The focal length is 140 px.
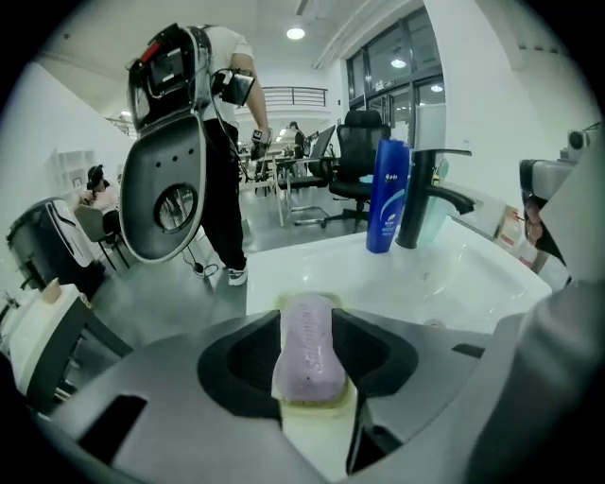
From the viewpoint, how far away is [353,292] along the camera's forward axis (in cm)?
17.9

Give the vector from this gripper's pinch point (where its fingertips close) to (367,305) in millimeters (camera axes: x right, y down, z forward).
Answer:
(74, 28, 52)

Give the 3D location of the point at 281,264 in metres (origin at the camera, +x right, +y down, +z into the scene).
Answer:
(-0.034, 0.036, 0.225)

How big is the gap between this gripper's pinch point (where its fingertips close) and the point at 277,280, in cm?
10.0

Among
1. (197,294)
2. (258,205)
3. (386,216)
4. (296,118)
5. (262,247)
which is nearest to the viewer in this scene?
(386,216)

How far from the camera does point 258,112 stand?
51.1 centimetres

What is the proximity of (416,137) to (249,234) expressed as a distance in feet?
12.506

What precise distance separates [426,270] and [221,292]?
3.080 feet

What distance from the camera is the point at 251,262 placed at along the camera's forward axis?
0.228 metres

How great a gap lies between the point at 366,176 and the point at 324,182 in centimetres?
38.9

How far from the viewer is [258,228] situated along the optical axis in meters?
1.449

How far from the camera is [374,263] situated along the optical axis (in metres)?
0.219

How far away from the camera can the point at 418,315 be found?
14.1cm

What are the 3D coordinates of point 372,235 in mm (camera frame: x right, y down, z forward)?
(118, -10, 224)

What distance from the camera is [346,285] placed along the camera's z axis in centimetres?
18.9

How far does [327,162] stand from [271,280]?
1.178 meters

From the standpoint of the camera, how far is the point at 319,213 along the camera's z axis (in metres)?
1.709

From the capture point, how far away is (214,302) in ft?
2.334

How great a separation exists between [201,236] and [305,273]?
1.606 metres

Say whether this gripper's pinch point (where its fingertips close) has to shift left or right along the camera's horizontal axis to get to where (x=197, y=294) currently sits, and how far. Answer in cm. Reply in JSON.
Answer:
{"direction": "left", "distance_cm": 67.0}

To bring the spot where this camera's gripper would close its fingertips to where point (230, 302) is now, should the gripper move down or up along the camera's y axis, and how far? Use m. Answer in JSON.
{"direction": "down", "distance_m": 0.285}

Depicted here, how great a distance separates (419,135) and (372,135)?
251.6cm

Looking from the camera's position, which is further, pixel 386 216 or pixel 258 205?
pixel 258 205

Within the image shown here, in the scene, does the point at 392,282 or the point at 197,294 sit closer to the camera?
the point at 392,282

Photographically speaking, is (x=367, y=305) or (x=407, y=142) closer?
(x=367, y=305)

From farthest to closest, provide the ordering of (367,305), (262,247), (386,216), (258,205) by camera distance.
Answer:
1. (258,205)
2. (262,247)
3. (386,216)
4. (367,305)

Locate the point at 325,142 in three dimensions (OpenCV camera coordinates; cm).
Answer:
(21.1, -90.4, 113.2)
